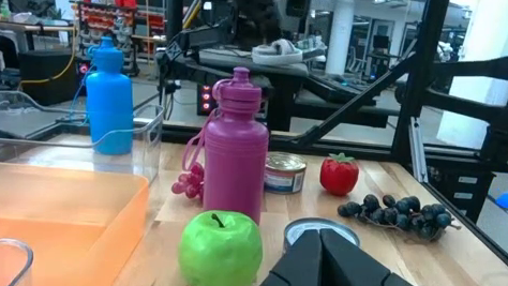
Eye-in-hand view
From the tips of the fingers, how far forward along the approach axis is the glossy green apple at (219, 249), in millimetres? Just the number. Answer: 164
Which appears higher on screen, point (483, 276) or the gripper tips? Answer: the gripper tips
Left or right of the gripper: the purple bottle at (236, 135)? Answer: left
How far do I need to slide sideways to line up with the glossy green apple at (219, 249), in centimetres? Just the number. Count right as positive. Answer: -7.0
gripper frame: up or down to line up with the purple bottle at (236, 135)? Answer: down
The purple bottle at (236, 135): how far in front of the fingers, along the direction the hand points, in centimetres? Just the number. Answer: 28.1
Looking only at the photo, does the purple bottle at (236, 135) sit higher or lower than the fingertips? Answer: higher
